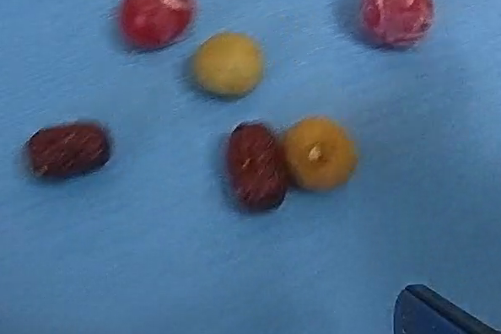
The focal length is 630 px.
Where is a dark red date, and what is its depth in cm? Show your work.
Location: (256, 165)
Endpoints: (245, 123), (267, 210)
Apparent size = sqrt((267 - 245)**2 + (210 - 123)**2) = 90 px
Physical size ~ 3.3 cm
Depth = focal length * physical size / apparent size = 630 * 3.3 / 90 = 23.1 cm
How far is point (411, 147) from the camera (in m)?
0.237
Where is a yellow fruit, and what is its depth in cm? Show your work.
Location: (318, 147)
Endpoints: (310, 117), (331, 189)
Apparent size = sqrt((331 - 310)**2 + (189 - 117)**2) = 75 px
Physical size ~ 2.7 cm
Depth = focal length * physical size / apparent size = 630 * 2.7 / 75 = 22.7 cm
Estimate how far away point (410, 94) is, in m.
0.247
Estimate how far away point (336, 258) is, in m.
0.220
